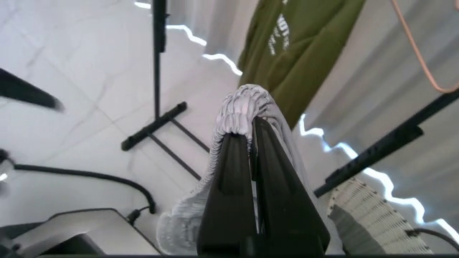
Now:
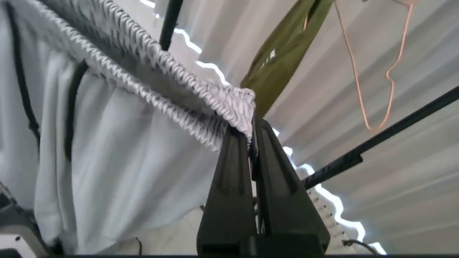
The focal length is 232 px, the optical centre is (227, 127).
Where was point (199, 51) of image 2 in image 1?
[204, 43]
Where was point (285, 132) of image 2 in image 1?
[312, 112]
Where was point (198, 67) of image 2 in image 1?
[206, 60]
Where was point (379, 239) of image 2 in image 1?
[443, 214]
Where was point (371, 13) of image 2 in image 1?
out of view
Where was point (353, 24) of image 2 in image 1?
out of view
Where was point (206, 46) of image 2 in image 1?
[210, 36]
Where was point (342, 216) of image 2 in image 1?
[393, 195]
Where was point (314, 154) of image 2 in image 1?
[349, 131]
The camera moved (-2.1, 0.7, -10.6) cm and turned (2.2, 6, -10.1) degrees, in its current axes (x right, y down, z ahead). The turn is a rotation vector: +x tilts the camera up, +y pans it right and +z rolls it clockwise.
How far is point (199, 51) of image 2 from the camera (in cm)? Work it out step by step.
Same point in image 1: (204, 43)
Lens distortion: small
Without the rotation = (204, 43) rotated by (-2.2, -6, 10.1) degrees = (194, 47)
Shift in x = 194 − 199 = -5 px, too small to triangulate
Depth ≈ 171.1 cm
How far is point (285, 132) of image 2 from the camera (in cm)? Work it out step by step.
Same point in image 1: (312, 112)
Lens distortion: small
Without the rotation = (312, 112) rotated by (-2.2, -6, 10.1) degrees = (286, 134)
Shift in y = 134 − 132 = 2 px, too small to triangulate
Depth ≈ 147.6 cm
